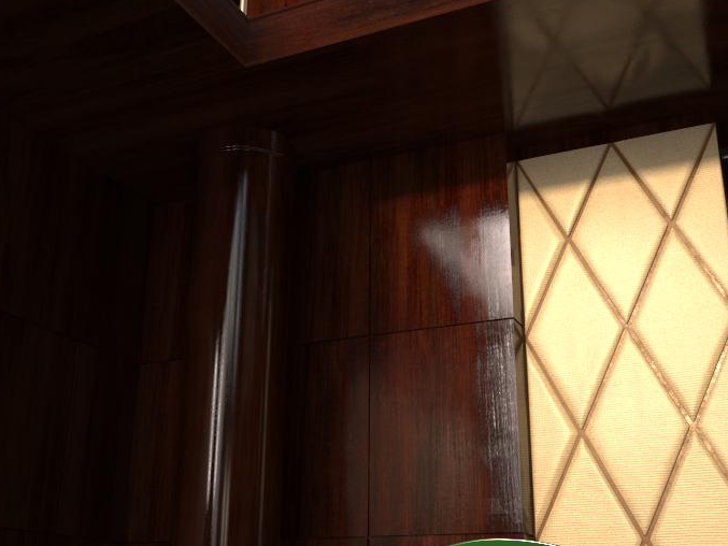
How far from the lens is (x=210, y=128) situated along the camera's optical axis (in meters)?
2.99

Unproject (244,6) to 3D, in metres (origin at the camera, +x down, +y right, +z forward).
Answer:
(-0.78, -0.35, 2.80)

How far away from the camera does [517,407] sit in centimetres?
269

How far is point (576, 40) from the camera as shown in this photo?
8.31 ft

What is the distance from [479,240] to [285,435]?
856mm

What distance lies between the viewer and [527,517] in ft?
8.61

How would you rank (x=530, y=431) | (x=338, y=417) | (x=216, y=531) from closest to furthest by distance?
(x=216, y=531) → (x=530, y=431) → (x=338, y=417)

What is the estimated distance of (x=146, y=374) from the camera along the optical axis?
3.29 m

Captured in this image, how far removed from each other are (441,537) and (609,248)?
97 cm

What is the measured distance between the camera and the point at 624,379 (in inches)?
106

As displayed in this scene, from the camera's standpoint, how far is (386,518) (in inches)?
108

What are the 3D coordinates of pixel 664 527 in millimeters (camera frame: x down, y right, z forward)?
(667, 786, 2512)

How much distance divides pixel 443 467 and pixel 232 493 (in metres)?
0.60

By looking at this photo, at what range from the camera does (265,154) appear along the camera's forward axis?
297cm

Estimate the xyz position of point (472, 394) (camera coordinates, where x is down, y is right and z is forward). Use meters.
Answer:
(0.35, 0.31, 2.75)

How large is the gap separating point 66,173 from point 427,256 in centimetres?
121

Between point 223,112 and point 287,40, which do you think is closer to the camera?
point 287,40

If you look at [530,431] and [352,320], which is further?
[352,320]

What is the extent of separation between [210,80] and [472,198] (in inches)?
34.4

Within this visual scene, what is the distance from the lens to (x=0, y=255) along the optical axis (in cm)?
279

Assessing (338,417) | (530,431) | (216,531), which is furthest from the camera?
(338,417)

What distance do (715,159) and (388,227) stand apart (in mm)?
993

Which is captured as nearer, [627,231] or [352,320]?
[627,231]
